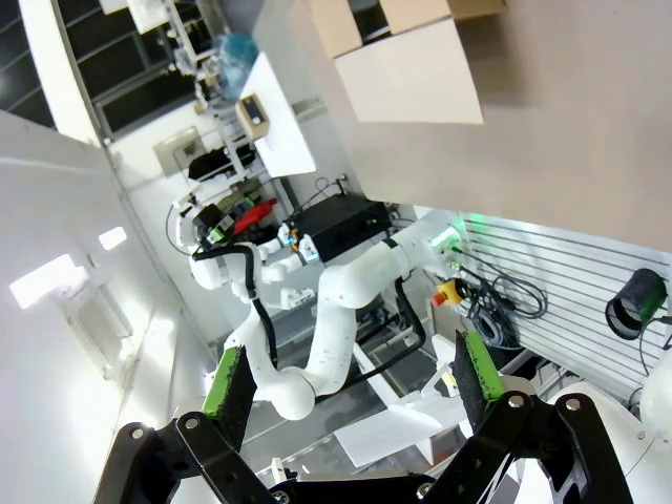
[request] Work out how far the spot at x=380, y=332 is from the camera's viewpoint. Answer in m.
[reply] 3.98 metres
[request] What's the camera depth reading for the spot at x=525, y=310, in m?
[reply] 0.90 metres
[request] Who's farther from the camera here, the spot at x=191, y=355 or the spot at x=122, y=384?
[reply] the spot at x=191, y=355
[request] In this image, is the spot at x=484, y=479 over 0.2 metres away from the camera?
[reply] nope
